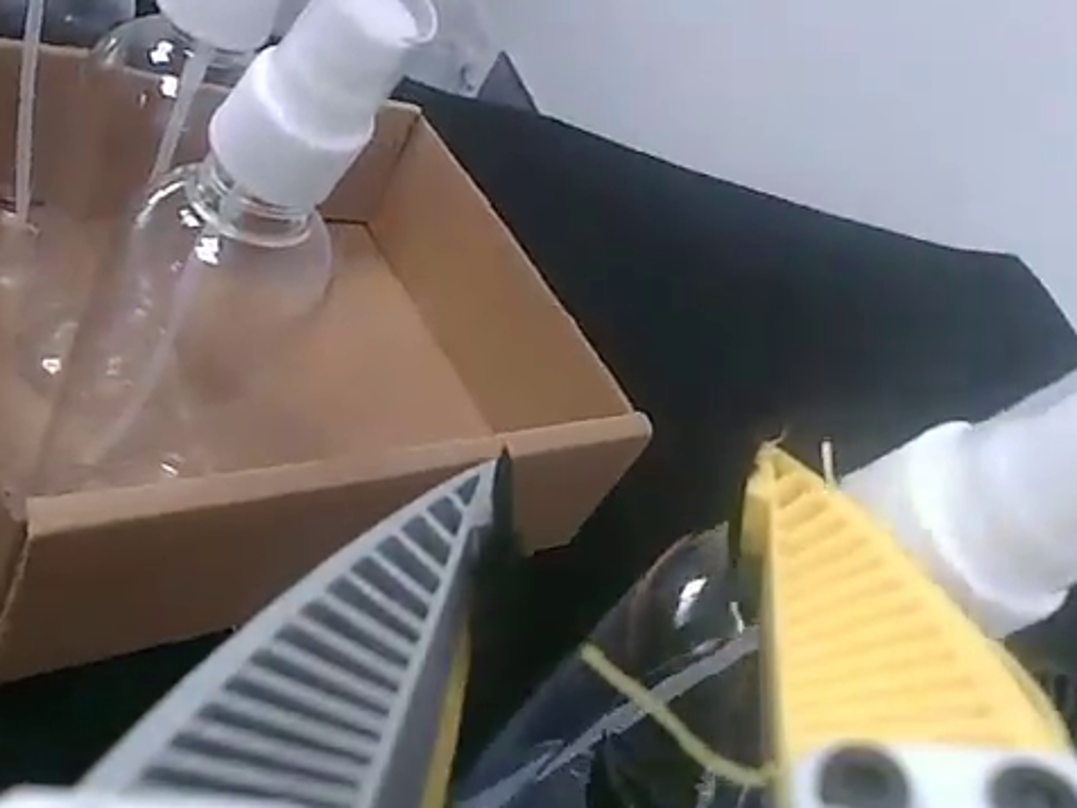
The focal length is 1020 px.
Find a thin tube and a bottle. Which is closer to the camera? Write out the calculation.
Thin tube: pixel (202, 57), depth ~ 22.6 cm
Bottle: pixel (218, 272), depth ~ 19.8 cm
Comparison: 19.8 < 22.6
Closer: bottle
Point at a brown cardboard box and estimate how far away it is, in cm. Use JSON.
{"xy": [449, 358], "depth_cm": 35.5}
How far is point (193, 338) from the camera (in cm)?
21.2
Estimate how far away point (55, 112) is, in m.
0.268
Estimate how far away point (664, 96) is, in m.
1.205
